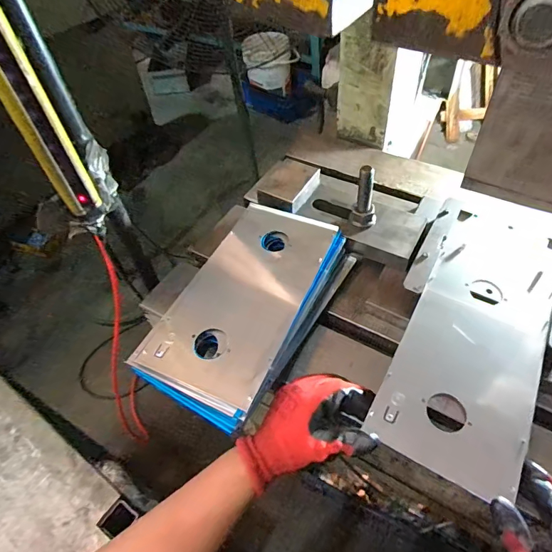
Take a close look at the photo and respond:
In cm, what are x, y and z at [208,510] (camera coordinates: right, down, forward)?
(-6.3, 22.2, 40.6)

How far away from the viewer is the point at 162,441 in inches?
52.63

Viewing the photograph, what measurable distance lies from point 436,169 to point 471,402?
1.538ft

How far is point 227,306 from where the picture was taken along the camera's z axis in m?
0.51

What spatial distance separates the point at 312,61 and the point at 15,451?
248.6cm

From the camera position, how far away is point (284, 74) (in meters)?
2.45

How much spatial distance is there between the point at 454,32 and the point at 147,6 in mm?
2762

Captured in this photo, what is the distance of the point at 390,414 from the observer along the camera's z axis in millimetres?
418

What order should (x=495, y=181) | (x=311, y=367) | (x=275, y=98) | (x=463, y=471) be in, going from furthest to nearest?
(x=275, y=98) → (x=311, y=367) → (x=495, y=181) → (x=463, y=471)

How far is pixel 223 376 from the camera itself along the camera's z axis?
456 mm

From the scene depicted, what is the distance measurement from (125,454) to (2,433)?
2.262ft

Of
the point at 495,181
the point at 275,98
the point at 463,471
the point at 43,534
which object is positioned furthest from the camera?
the point at 275,98

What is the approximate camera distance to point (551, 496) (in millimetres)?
361

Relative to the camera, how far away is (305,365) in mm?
522

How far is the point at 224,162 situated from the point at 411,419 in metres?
1.95

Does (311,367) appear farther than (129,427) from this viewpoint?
No

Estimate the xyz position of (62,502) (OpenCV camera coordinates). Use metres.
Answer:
(-0.305, 0.323, 0.623)

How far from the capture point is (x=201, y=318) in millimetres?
500

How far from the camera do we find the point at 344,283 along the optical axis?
573 millimetres

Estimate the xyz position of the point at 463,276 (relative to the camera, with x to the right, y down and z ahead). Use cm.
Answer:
(24.8, -0.1, 51.6)

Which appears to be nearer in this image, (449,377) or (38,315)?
(449,377)

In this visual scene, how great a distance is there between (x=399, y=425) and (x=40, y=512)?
535 millimetres

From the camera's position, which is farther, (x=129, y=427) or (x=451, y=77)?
(x=129, y=427)
